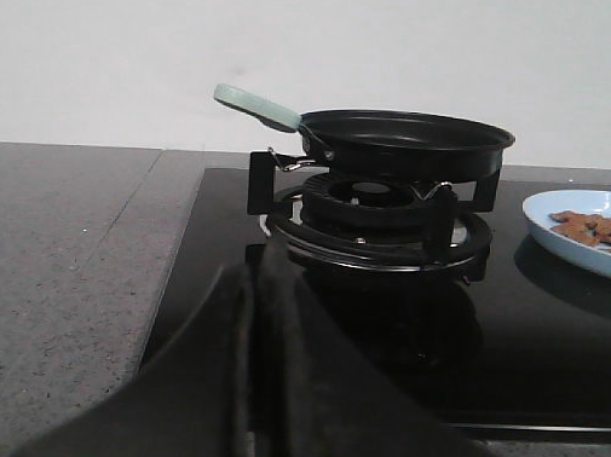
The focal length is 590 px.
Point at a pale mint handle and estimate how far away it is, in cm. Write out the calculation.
Pixel: (276, 115)
Edge pixels: (215, 90), (299, 126)
Span in pixels = √((299 - 215)² + (126 - 90)²) = 91 px
Actual span ≈ 6.3 cm
Depth = focal length × actual span / span in pixels = 590 × 6.3 / 91 = 40.8 cm
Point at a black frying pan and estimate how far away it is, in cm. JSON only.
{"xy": [466, 151], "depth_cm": 39.4}
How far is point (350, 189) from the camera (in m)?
0.453
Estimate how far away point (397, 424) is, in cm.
6.6
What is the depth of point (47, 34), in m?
0.704
